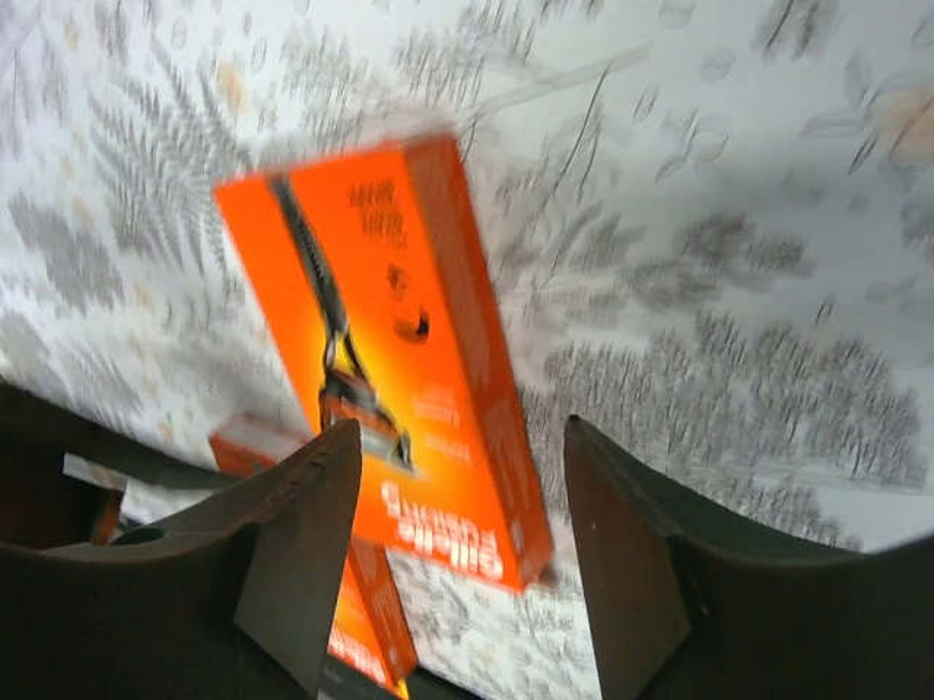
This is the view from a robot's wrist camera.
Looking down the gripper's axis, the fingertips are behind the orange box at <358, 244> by 3 inches.
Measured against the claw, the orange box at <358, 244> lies left.
